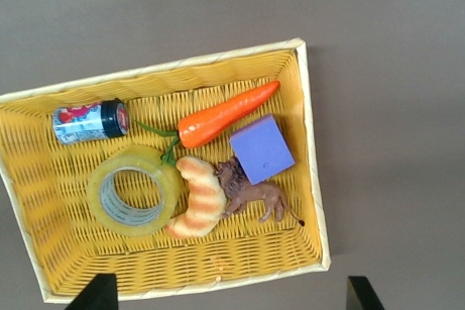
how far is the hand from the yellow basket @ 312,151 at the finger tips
roughly 31 centimetres
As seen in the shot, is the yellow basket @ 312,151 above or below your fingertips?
above
